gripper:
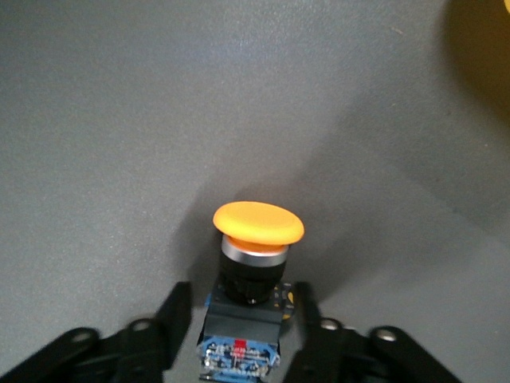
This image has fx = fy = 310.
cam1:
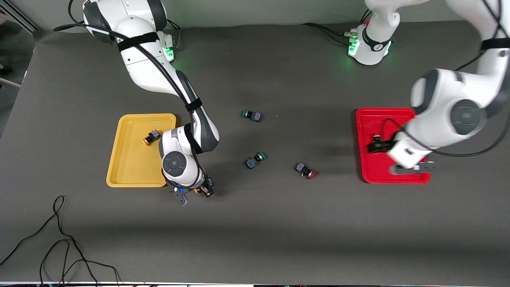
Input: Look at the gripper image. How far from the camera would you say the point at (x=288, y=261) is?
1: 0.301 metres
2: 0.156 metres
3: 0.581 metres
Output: 2
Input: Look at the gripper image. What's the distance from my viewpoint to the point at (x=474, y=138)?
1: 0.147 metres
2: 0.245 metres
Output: 1
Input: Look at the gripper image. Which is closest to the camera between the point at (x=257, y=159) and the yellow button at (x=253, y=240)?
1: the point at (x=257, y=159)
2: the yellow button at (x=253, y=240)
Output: 2
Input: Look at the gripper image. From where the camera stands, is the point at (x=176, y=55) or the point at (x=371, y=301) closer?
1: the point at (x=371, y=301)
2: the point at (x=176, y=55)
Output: 2
